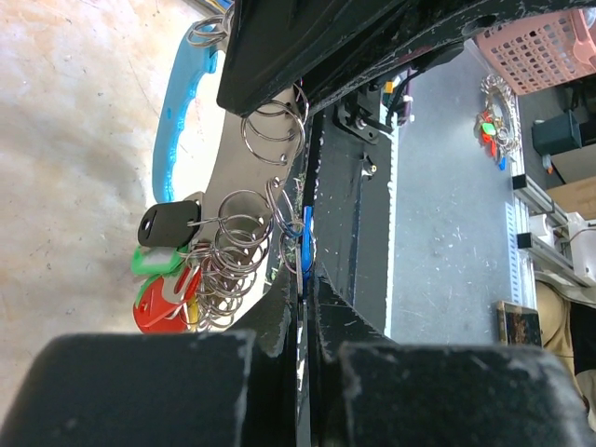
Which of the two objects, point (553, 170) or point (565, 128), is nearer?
point (565, 128)

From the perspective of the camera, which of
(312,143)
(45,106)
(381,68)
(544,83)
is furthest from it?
(544,83)

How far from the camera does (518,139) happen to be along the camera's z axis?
786 mm

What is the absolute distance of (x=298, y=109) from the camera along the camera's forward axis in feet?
0.42

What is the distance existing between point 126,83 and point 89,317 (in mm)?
161

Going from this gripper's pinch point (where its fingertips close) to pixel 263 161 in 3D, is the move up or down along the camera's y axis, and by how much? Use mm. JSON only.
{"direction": "up", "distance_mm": 42}

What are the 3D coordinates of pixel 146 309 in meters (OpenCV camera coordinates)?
(-0.072, 0.040, 0.167)

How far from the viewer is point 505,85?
2.602ft

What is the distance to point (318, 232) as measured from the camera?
13.91 inches

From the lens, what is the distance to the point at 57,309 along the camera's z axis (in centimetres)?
20.6

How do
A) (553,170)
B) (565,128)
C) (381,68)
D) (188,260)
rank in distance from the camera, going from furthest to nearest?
(553,170) → (565,128) → (188,260) → (381,68)

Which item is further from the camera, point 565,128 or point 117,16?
point 565,128

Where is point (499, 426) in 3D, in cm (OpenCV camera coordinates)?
(1.6, 1.6, 2.9)

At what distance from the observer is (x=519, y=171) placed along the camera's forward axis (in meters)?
0.77

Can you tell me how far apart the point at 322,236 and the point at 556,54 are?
694mm

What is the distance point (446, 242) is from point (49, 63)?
1.556 feet

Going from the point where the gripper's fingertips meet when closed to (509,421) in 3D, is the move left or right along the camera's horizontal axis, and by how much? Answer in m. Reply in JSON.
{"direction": "right", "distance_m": 0.016}

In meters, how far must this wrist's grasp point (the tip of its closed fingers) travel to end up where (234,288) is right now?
0.03

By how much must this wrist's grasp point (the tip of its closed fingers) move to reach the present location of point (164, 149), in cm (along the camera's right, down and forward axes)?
(-8.3, -6.4, 6.6)

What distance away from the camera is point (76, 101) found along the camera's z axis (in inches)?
9.14

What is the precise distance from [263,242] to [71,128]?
16.7cm

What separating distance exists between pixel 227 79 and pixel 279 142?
1.07 inches

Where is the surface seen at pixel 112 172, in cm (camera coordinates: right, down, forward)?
(-12.6, -3.4, 23.9)

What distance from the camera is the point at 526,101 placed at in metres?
3.78

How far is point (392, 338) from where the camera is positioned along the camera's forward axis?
39.4 centimetres

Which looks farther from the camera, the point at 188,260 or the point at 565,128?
the point at 565,128

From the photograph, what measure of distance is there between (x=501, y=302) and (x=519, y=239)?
0.581 feet
